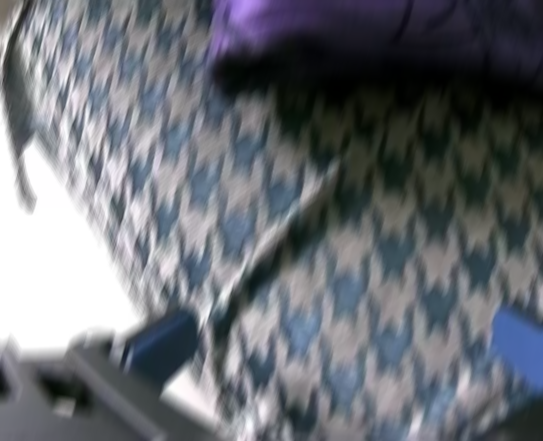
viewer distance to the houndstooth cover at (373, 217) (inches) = 7.0
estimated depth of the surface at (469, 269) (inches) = 6.5
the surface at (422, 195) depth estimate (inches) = 7.1
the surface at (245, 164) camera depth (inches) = 7.3
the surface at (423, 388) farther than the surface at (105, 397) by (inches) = 2.9
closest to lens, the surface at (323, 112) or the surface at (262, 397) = surface at (262, 397)
